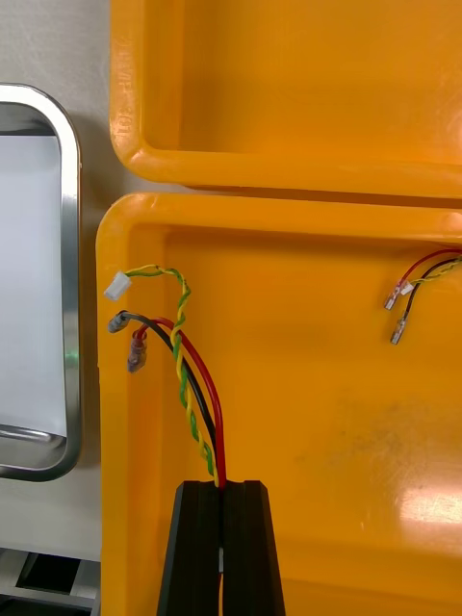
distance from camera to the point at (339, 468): 27.4 cm
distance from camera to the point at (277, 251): 24.8 cm
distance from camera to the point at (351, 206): 17.7 cm
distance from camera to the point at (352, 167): 17.4 cm
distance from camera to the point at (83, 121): 24.6 cm
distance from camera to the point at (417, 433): 26.3 cm
